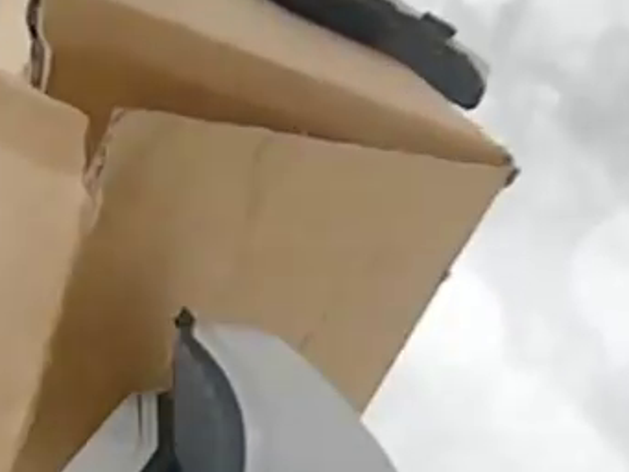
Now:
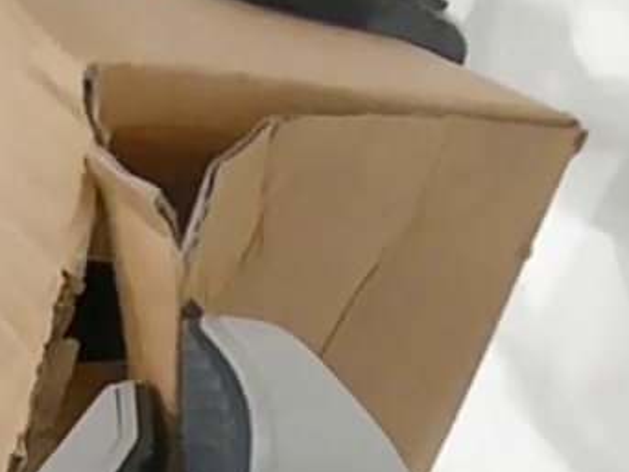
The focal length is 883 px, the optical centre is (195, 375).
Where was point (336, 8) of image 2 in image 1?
moved
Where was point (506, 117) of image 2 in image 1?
moved
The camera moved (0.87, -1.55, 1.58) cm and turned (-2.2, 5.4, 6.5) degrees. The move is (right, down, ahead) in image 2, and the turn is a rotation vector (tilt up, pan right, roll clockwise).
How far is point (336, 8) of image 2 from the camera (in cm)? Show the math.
Same point in image 1: it moved, so can't triangulate
Depth by eye ≈ 18.5 cm
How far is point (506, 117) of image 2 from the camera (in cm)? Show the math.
Same point in image 1: it moved, so can't triangulate
Depth by eye ≈ 15.1 cm
